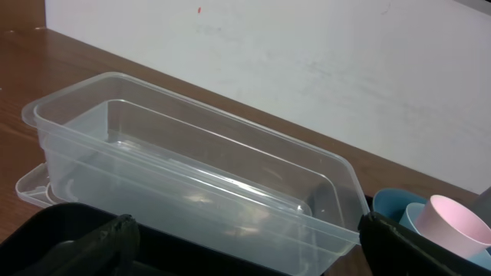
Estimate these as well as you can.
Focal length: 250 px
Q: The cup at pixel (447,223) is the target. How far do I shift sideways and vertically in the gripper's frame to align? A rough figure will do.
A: right 24 cm; down 15 cm
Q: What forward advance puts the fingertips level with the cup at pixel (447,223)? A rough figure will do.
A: 15 cm
